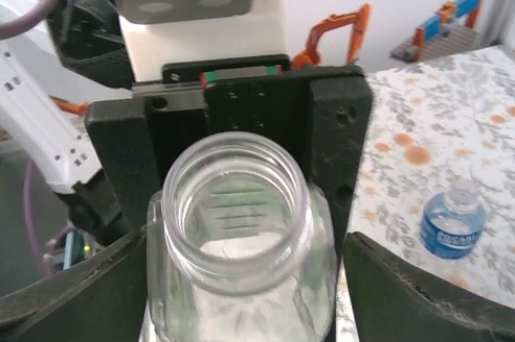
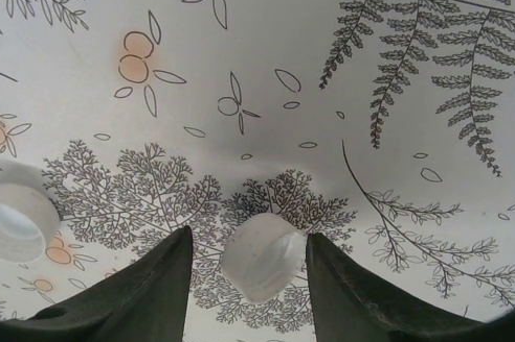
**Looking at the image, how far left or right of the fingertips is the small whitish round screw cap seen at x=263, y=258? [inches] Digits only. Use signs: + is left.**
-0.2

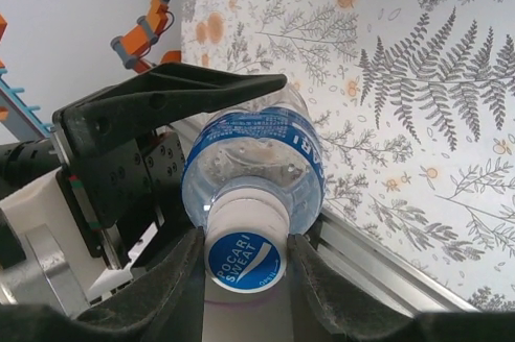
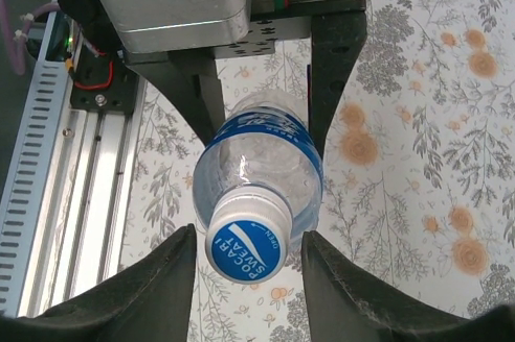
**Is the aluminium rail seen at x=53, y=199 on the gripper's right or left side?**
left

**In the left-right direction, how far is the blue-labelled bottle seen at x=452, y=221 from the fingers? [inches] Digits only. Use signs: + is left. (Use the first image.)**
-8.1

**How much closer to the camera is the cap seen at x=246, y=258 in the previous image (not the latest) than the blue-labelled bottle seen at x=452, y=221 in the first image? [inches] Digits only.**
11.3

